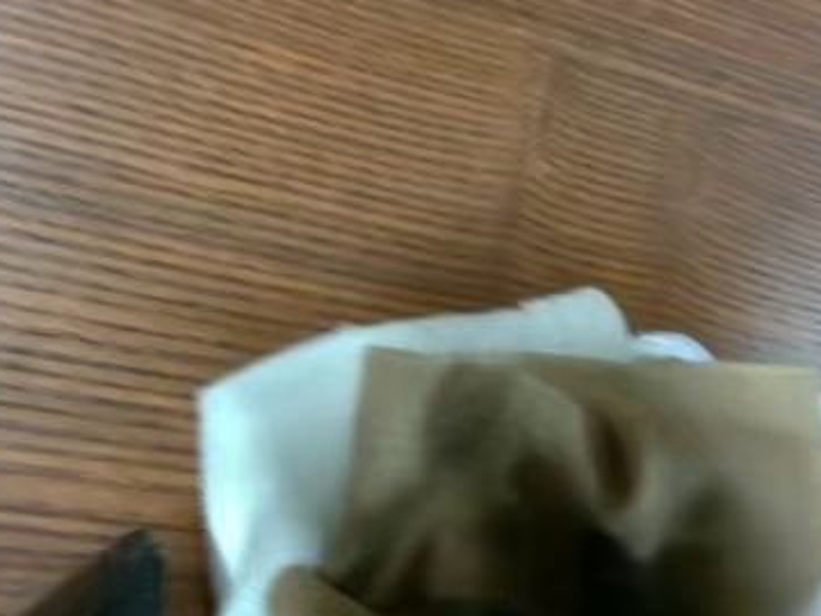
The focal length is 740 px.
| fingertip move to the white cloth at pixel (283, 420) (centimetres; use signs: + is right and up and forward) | -1.3, 0.4, 2.7 |
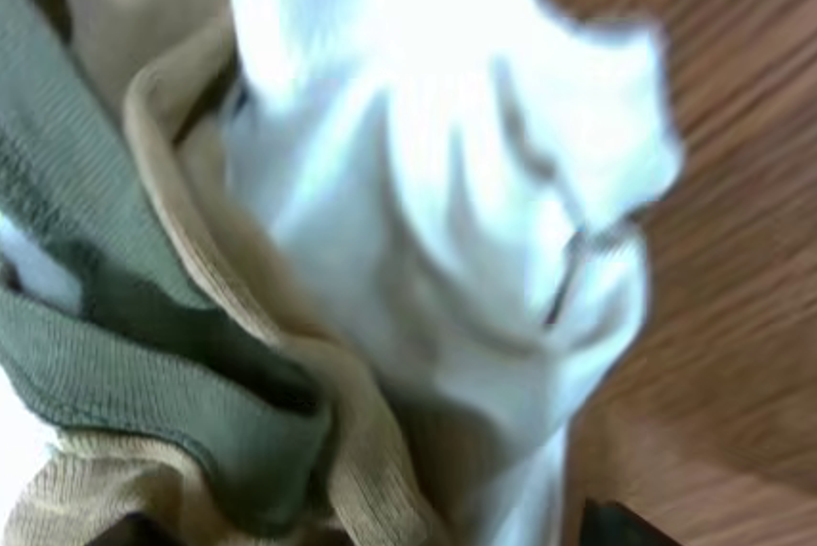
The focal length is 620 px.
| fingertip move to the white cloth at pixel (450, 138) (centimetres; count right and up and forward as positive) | 0.9, 5.2, 3.4 |
